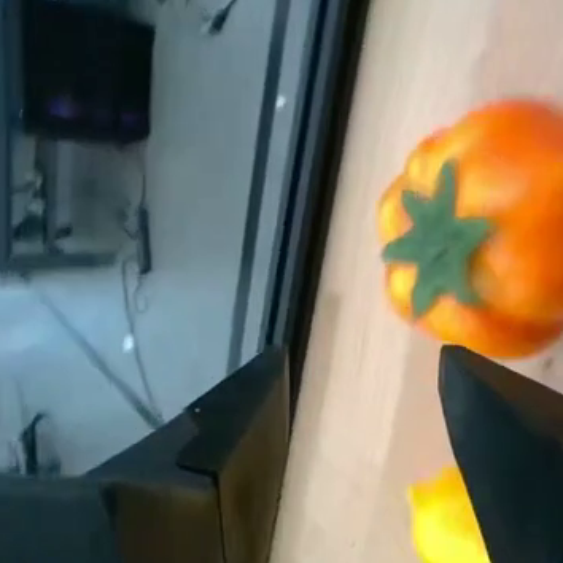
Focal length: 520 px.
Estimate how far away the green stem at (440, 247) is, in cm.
16.0
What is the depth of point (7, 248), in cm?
223.7
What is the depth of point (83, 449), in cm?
303.2
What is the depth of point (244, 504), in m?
0.070
